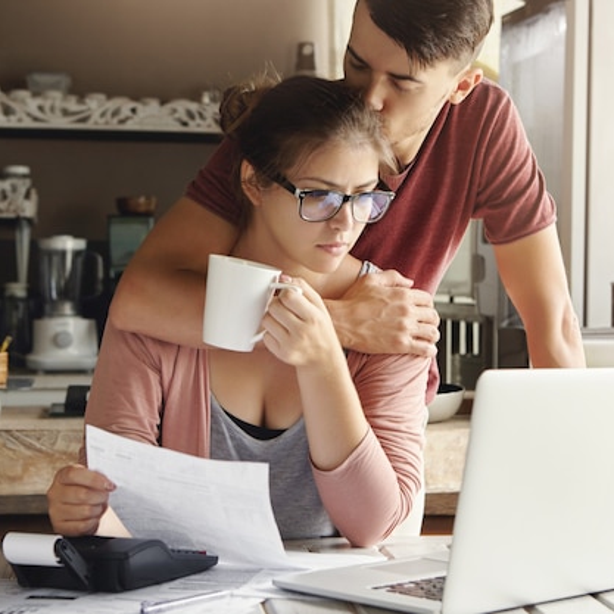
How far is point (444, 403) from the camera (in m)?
2.268
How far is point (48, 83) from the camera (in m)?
3.879
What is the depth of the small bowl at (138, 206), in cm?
390.6
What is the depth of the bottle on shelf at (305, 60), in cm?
416.8
